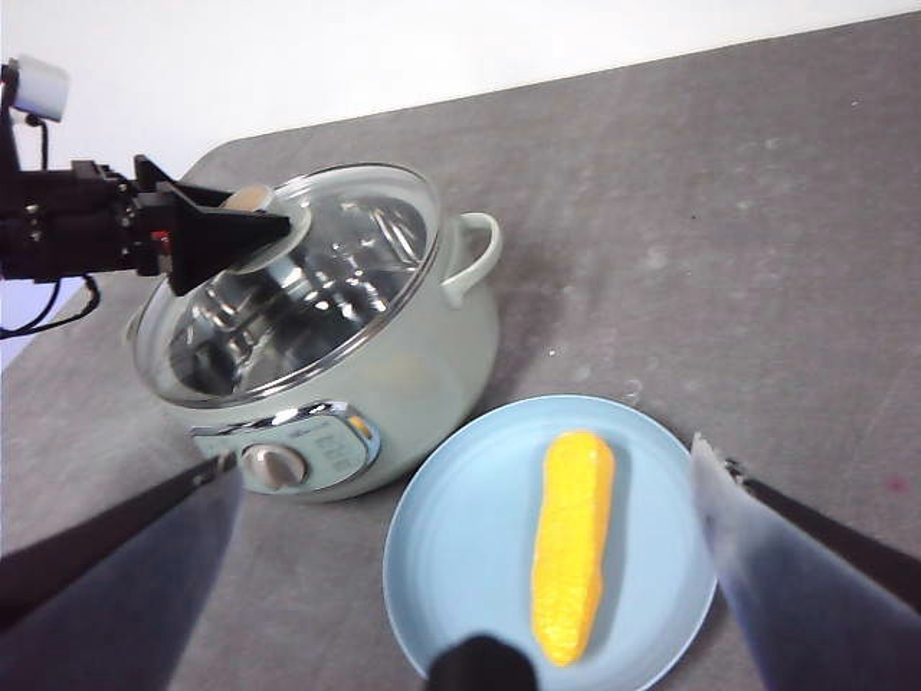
State the lateral offset of the yellow corn near (574,540) with respect to the gripper tips. -> 0.056 m right.
how far forward along the gripper's axis is the sage-green steamer near (419,362) relative to the finger tips -> 0.261 m.
What distance lies between the light-blue plate near (461,547) and the tips of the gripper? -> 0.296 m.
